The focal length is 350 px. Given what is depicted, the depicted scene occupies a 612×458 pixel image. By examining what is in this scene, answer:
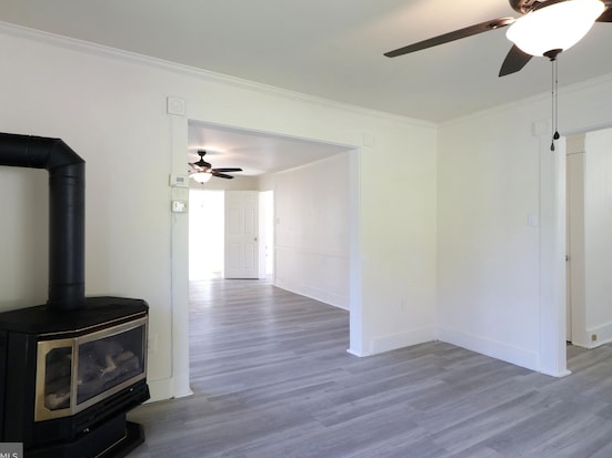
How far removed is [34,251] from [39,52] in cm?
130

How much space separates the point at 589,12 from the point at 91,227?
2.86 metres

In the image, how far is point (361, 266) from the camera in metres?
3.70

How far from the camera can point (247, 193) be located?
8.79 meters

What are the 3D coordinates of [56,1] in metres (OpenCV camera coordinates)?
(-1.38, -1.26, 1.92)

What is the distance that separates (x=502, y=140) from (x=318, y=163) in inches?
136

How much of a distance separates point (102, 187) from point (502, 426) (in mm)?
3200

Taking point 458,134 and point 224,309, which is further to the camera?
point 224,309

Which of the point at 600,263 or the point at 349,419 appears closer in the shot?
the point at 349,419

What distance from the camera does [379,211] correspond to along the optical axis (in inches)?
150

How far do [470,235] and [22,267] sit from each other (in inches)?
158

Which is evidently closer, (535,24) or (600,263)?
(535,24)

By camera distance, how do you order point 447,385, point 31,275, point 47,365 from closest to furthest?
1. point 47,365
2. point 31,275
3. point 447,385

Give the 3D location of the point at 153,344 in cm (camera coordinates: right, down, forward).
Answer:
(-115, 87, 261)

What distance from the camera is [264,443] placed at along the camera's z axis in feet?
7.11

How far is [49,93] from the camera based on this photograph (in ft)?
7.55

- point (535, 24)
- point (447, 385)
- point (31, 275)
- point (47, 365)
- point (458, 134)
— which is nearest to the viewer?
point (535, 24)

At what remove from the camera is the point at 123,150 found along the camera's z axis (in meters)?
2.53

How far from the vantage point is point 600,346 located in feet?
13.1

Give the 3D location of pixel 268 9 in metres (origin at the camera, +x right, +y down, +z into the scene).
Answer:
(-0.21, -1.24, 1.99)

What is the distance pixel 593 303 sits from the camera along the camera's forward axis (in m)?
4.05

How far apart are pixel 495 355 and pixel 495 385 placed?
72 cm

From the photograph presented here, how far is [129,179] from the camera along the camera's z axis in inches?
100
